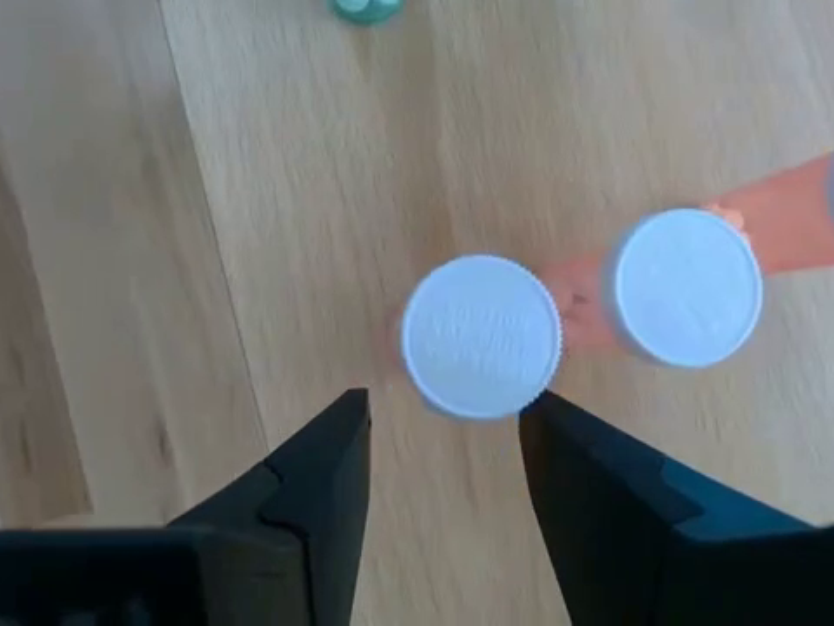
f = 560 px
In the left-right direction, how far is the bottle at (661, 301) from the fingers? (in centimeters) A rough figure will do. 3 centimeters to the right
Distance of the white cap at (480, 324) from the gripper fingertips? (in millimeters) about 26 millimeters
